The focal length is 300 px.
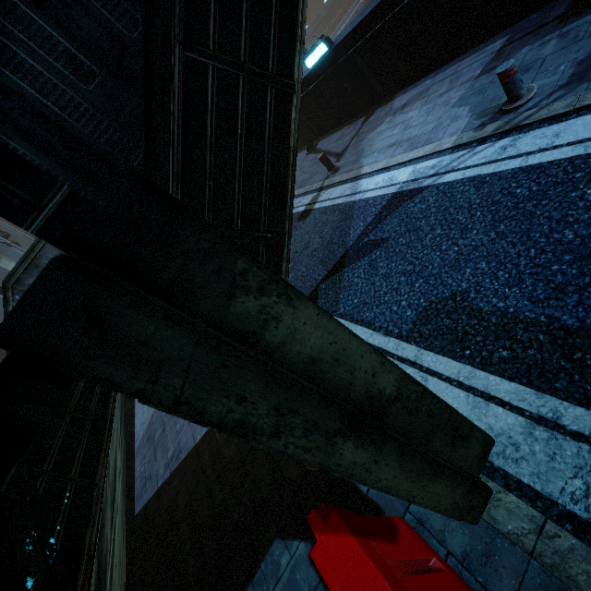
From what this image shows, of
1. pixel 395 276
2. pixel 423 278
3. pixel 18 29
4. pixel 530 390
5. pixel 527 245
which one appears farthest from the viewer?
pixel 395 276

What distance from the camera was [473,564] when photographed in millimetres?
2178

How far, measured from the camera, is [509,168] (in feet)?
13.2

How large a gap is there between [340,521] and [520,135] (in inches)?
209

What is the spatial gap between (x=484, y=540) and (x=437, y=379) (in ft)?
4.43

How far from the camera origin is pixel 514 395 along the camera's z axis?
8.50 ft

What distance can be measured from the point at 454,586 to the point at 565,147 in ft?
15.1

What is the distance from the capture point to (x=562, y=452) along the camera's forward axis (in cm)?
219

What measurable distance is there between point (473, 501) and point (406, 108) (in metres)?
8.71

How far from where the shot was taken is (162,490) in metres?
6.02

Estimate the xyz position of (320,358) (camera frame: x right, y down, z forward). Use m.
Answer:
(0.06, 0.15, 0.69)

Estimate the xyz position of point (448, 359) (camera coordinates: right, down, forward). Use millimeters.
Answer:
(1655, 695, 3199)

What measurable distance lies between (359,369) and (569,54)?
254 inches

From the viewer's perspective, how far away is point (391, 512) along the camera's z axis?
2.76 m

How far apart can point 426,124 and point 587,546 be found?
6.97 m

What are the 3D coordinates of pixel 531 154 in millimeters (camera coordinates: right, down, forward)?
(3089, -1844, 3869)

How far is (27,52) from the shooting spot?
1.07 metres

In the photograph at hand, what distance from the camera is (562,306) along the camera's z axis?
8.83 feet

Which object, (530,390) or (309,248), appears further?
(309,248)

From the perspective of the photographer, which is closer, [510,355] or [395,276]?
[510,355]

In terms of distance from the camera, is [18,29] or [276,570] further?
[276,570]

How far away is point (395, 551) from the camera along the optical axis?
2.12 meters

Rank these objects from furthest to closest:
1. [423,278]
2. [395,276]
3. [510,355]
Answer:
[395,276]
[423,278]
[510,355]
